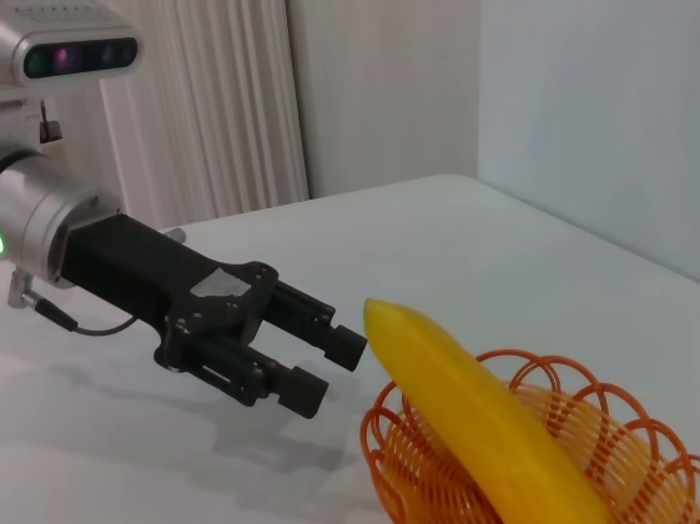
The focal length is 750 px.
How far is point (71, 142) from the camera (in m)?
1.50
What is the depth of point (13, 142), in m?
0.35
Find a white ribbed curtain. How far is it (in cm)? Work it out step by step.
Location: (225, 112)
Edge pixels: (105, 118), (294, 94)
Size in the image = sqrt((294 - 105)^2 + (118 - 94)^2) = 191 px
Physical size: about 34.3 cm
Distance from the camera = focal length * physical size / size in the image = 750 * 34.3 / 191 = 134.7 cm
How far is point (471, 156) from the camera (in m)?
0.85
